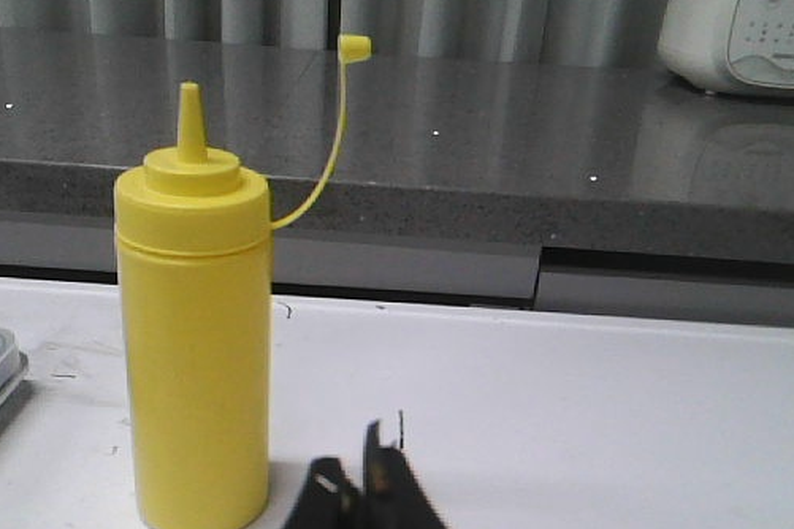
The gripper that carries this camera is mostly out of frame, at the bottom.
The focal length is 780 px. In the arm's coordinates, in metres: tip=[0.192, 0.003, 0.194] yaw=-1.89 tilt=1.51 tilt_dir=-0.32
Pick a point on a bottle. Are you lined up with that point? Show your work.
Bottle: pixel (194, 227)
Spot straight below the gripper: below the image
Error right in the image ~ -0.062 m
Error up in the image ~ 0.185 m
Image right, in the arm's axes = (cos(yaw), sin(yaw)) = (cos(-1.89), sin(-1.89)) = (-0.314, -0.949)
Image up, in the arm's axes = (-sin(yaw), cos(yaw)) = (0.949, -0.314)
Move = error right * image right + error up * image up = -0.062 * (-0.314, -0.949) + 0.185 * (0.949, -0.314) = (0.195, 0.001) m
New position = tip + move = (0.192, 0.003) + (0.195, 0.001) = (0.387, 0.004) m
Distance to move = sqrt(0.195**2 + 0.001**2) = 0.195 m
Lined up (within 0.02 m)? 0.195 >= 0.02, so no
